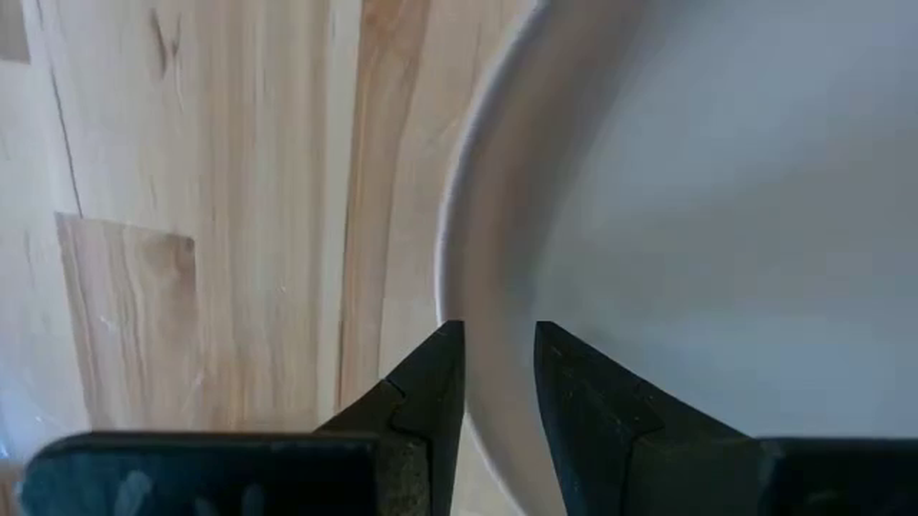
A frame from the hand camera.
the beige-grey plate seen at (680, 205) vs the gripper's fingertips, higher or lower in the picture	higher
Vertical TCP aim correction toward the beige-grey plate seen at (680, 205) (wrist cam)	up
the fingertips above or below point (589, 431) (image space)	above
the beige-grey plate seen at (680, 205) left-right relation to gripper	right
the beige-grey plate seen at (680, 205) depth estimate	11 centimeters
